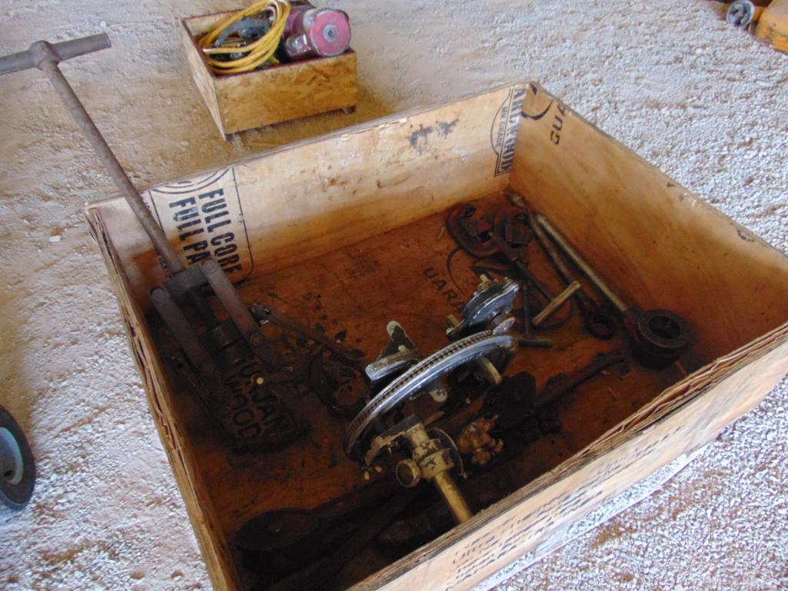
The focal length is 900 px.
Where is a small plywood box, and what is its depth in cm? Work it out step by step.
Pixel: (268, 85)
Edge pixels: (192, 75), (354, 96)
Apparent size = √((354 − 192)² + (96 − 75)²) = 163 px
Real size ≈ 45.4 cm
Depth = focal length × real size / apparent size = 900 × 45.4 / 163 = 250.7 cm
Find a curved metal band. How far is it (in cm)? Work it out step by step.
Pixel: (426, 376)
Edge pixels: (345, 432), (506, 334)
Apparent size = √((506 − 345)² + (432 − 334)²) = 188 px
Real size ≈ 32.2 cm
Depth = focal length × real size / apparent size = 900 × 32.2 / 188 = 154.1 cm
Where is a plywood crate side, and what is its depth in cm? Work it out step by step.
Pixel: (320, 190)
Edge pixels: (119, 250), (513, 98)
Apparent size = √((513 − 119)² + (250 − 98)²) = 422 px
Real size ≈ 92.0 cm
Depth = focal length × real size / apparent size = 900 × 92.0 / 422 = 196.2 cm
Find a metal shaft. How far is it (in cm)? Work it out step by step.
Pixel: (104, 151)
Edge pixels: (34, 42), (178, 271)
Apparent size = √((178 − 34)² + (271 − 42)²) = 271 px
Real size ≈ 51.0 cm
Depth = focal length × real size / apparent size = 900 × 51.0 / 271 = 169.4 cm
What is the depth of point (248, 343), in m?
1.794
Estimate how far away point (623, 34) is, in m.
3.112
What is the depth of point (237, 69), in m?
2.431
